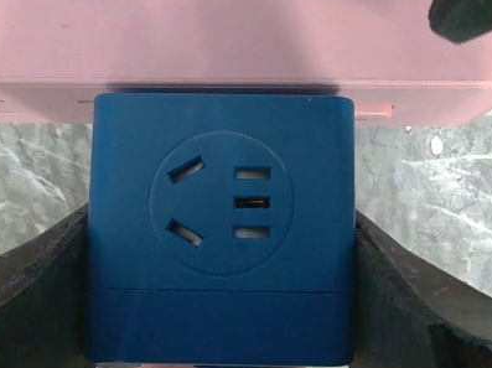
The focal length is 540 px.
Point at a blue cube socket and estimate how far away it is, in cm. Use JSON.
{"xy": [221, 192], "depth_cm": 11.5}
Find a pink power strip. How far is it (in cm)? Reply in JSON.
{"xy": [3, 52], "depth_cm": 12.5}
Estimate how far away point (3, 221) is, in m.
0.247
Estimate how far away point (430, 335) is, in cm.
7.3
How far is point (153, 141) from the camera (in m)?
0.117
